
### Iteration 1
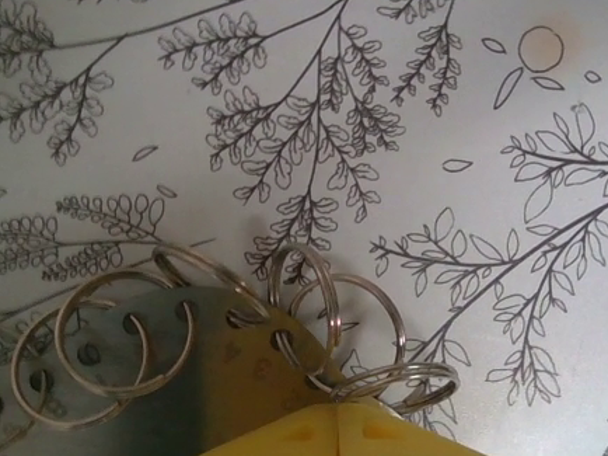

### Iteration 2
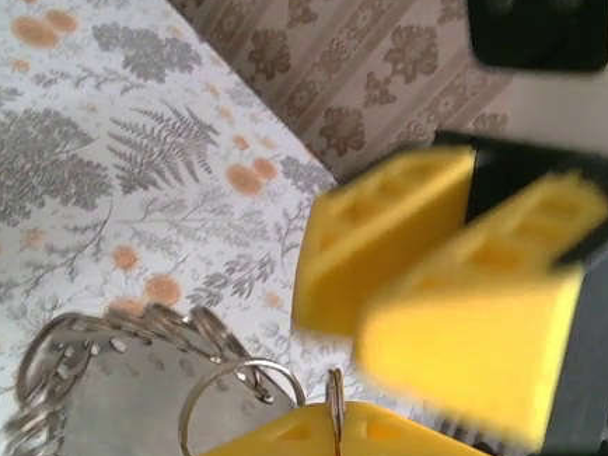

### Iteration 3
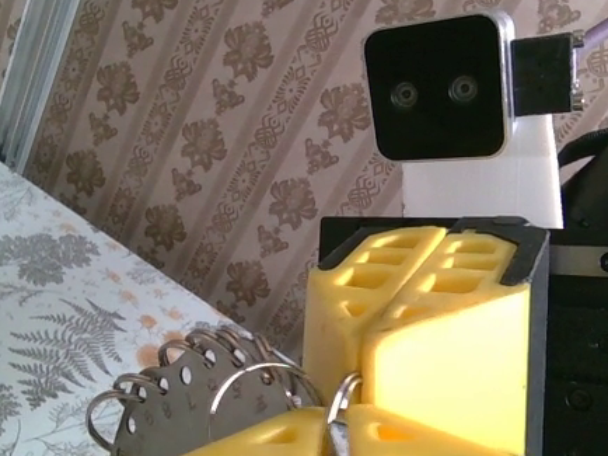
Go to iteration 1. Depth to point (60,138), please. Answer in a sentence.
Relative to the camera, point (60,138) sits at a depth of 10.0 centimeters.

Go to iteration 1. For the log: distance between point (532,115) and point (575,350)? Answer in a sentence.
The Euclidean distance from point (532,115) to point (575,350) measures 4.7 centimeters.

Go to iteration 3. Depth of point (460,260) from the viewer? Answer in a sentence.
The camera sees point (460,260) at a depth of 12.6 centimeters.

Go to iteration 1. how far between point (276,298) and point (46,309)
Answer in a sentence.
The vector from point (276,298) to point (46,309) has a length of 4.2 centimeters.

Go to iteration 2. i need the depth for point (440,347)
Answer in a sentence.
The scene depth at point (440,347) is 9.5 centimeters.

